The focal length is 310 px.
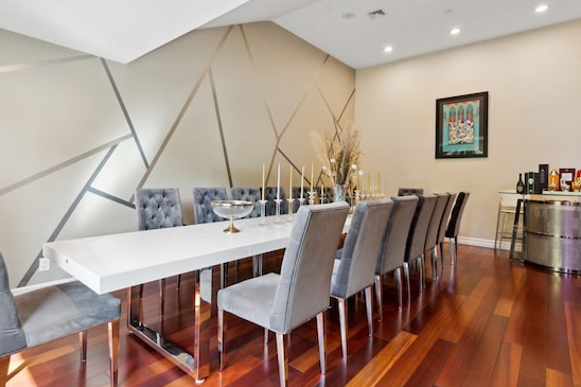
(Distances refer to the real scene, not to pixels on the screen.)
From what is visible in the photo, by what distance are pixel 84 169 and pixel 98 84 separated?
0.84m

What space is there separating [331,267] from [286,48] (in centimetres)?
425

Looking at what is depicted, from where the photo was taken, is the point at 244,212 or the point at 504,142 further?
the point at 504,142

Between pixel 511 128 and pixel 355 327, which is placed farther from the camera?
pixel 511 128

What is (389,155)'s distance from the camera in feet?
20.1

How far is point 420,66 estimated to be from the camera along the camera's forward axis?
224 inches

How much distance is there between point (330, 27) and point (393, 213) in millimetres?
3568

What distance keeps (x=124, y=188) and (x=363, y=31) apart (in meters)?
4.08

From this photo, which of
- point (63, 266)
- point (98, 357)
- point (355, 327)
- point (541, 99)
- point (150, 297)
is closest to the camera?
point (63, 266)

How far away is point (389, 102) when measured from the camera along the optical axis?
612cm

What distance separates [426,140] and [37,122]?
18.5 feet

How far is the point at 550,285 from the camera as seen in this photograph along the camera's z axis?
11.0 feet

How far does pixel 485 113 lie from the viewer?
16.6 feet

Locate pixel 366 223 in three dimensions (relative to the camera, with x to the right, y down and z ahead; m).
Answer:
(0.45, 0.17, 1.85)

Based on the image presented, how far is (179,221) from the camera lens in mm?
2912

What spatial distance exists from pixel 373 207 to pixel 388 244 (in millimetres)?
647

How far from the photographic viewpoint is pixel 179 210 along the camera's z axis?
9.61ft

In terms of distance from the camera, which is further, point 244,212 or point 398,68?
point 398,68

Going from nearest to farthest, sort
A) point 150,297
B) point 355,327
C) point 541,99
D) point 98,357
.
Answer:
point 98,357 → point 355,327 → point 150,297 → point 541,99

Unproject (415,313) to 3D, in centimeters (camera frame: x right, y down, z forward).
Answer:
(103, 98, 260)

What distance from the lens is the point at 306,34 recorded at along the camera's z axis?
16.1ft

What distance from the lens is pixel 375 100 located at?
6.30 m

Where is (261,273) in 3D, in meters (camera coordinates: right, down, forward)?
(-0.28, 0.75, 2.95)
